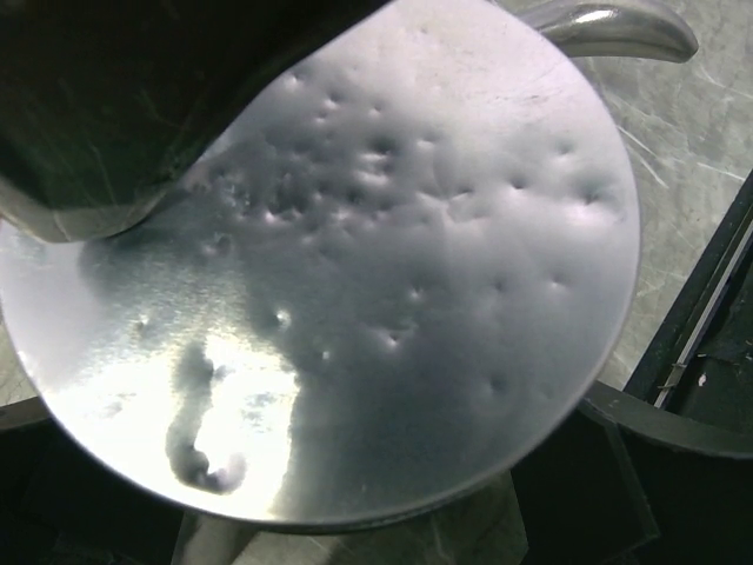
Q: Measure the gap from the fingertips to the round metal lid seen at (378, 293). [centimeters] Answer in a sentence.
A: The Euclidean distance from the gripper fingertips to the round metal lid seen at (378, 293) is 9.5 cm.
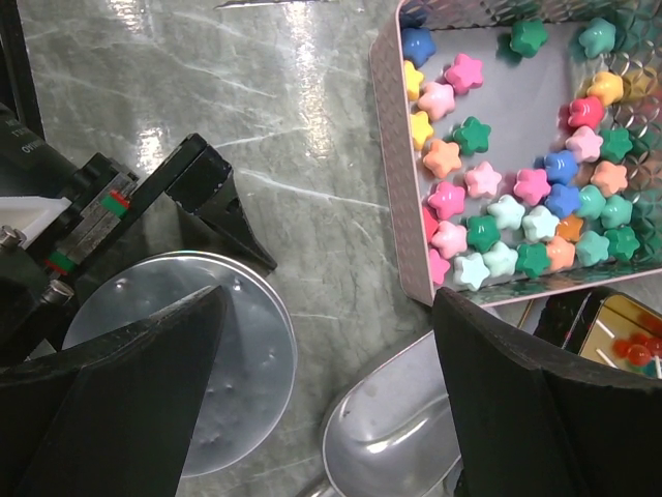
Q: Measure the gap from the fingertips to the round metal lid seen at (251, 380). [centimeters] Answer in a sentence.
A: The Euclidean distance from the gripper fingertips to the round metal lid seen at (251, 380) is 4.8 cm.
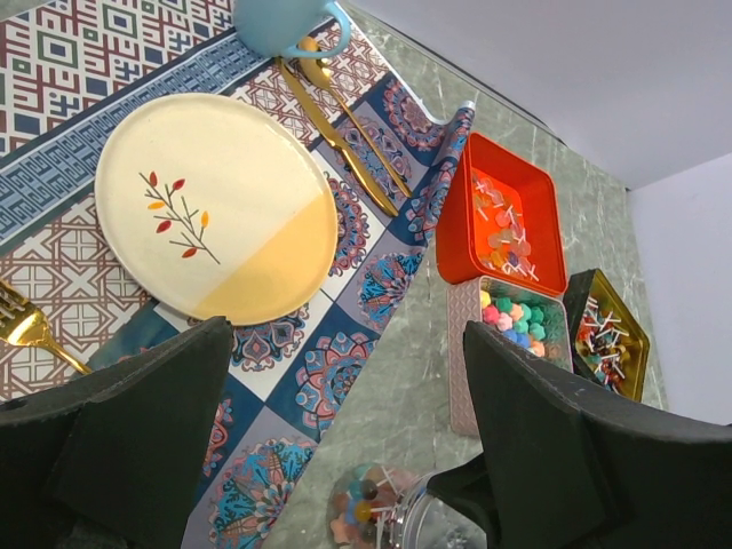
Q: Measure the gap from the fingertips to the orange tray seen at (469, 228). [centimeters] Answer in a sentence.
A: The Euclidean distance from the gripper fingertips to the orange tray seen at (469, 228) is 39.1 cm.
